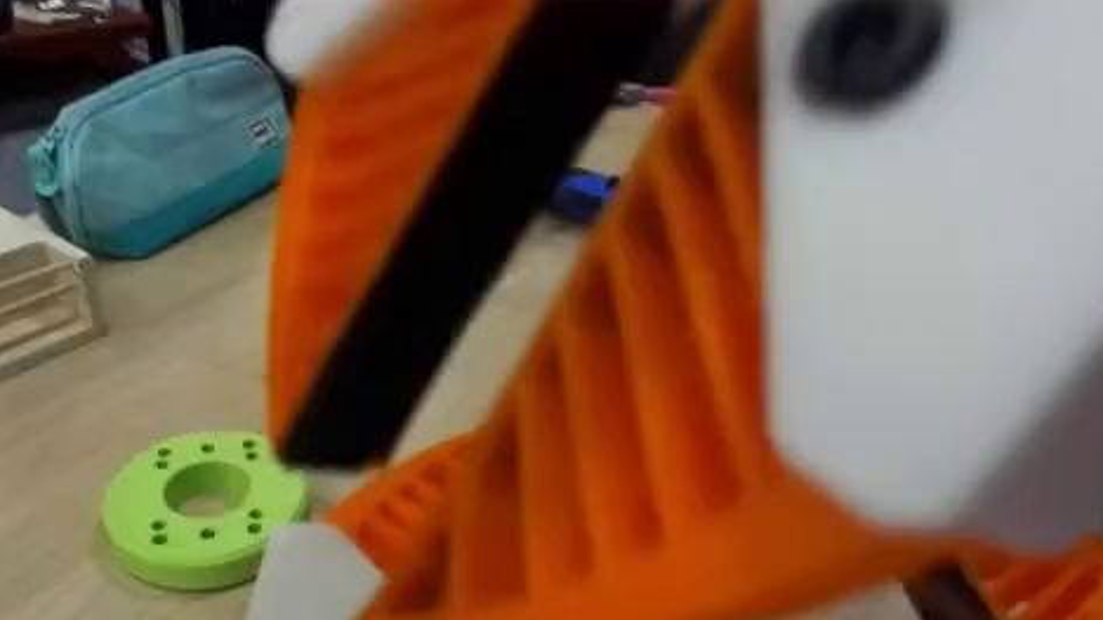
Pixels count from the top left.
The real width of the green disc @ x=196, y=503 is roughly 8.6 cm.
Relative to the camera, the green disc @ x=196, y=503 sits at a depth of 40.1 cm.
